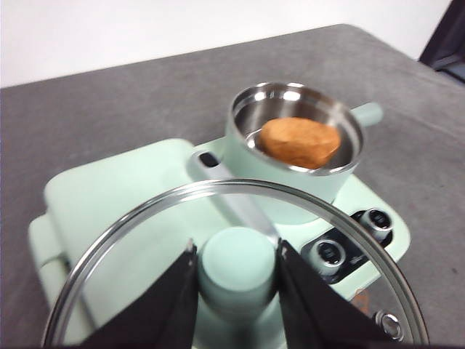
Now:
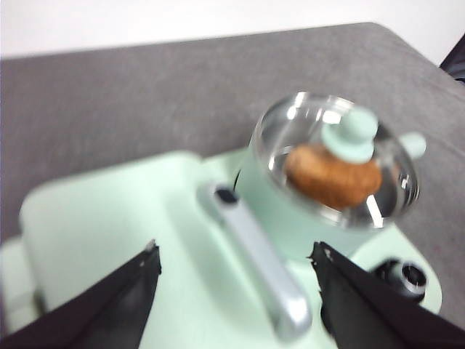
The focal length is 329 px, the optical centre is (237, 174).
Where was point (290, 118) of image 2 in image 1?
[259, 103]
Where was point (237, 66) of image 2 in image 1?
[220, 73]
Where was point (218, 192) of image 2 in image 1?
[201, 157]
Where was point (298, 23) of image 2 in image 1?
[273, 31]
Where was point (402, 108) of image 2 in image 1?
[375, 93]
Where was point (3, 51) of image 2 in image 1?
[16, 79]
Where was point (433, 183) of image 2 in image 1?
[406, 153]
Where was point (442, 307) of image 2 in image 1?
[419, 254]
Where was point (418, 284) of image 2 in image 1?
[384, 226]
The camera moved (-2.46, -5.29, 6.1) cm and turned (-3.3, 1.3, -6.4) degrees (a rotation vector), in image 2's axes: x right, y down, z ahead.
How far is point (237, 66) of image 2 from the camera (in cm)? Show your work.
In image 1: (220, 73)
Lens distortion: small
With the camera's turn undone = (220, 73) rotated by (3.3, -1.3, 6.4) degrees = (225, 50)
Shift in y = 50 - 66 = -16 px
Pixels from centre = 50 - 174 = -124 px
Depth = (focal length * move down - pixels from centre * move ahead) / shift = (329 * (-5.29) - (-124) * 6.1) / (-16) = (-1740.41 - (-756.4)) / (-16) = -984.01 / (-16) = 61.5 cm
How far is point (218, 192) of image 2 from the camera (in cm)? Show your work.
In image 1: (201, 157)
Lens distortion: small
With the camera's turn undone = (201, 157) rotated by (3.3, -1.3, 6.4) degrees = (196, 134)
Shift in y = 134 - 192 = -58 px
Pixels from centre = 134 - 174 = -40 px
Depth = (focal length * move down - pixels from centre * move ahead) / shift = (329 * (-5.29) - (-40) * 6.1) / (-58) = (-1740.41 - (-244)) / (-58) = -1496.41 / (-58) = 25.8 cm
